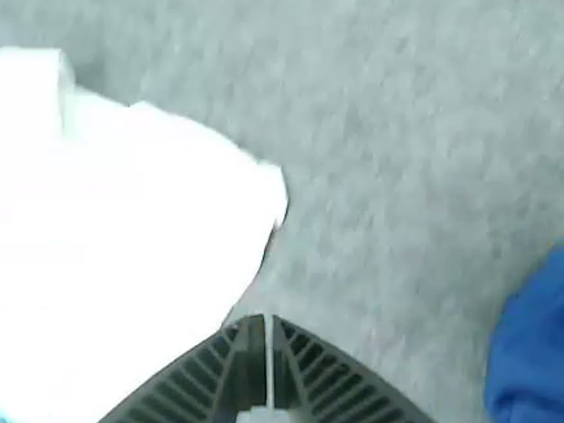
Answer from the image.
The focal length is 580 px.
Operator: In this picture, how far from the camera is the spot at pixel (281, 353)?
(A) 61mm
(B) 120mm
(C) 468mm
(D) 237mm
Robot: (B)
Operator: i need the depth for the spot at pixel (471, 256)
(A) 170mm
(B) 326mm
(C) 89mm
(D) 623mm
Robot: (B)
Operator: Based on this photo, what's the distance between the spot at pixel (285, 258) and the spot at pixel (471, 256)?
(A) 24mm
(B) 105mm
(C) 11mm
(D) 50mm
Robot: (B)
